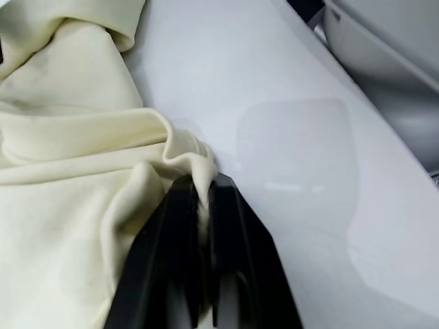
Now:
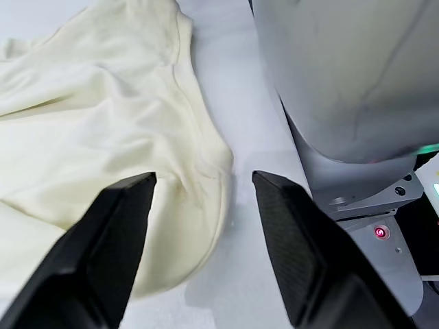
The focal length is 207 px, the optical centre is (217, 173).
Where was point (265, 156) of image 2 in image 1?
[310, 143]
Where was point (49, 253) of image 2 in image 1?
on the gripper
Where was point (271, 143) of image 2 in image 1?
[313, 119]
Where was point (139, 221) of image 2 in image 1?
on the gripper
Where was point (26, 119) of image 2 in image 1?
out of view
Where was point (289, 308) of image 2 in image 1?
on the gripper
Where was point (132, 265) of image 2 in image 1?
on the gripper
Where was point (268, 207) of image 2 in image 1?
on the gripper
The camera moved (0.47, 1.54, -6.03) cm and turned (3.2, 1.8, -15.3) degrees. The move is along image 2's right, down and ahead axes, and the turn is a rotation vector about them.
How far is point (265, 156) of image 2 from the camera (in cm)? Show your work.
Match in image 1: (310, 143)
Lens distortion: small
With the camera's turn undone = (310, 143) rotated by (-3.2, -1.8, 15.3) degrees = (305, 179)
Shift in x = 305 - 265 = 40 px
Pixels from centre = 305 - 217 = 88 px
Depth = (focal length * move right - pixels from centre * move ahead) / shift = (207 * 0.47 - 88 * (-6.03)) / 40 = (97.29 - (-530.64)) / 40 = 627.93 / 40 = 15.7 cm
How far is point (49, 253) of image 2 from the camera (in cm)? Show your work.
Match in image 1: it moves with the camera, so can't triangulate
Estimated depth ~ 5.5 cm
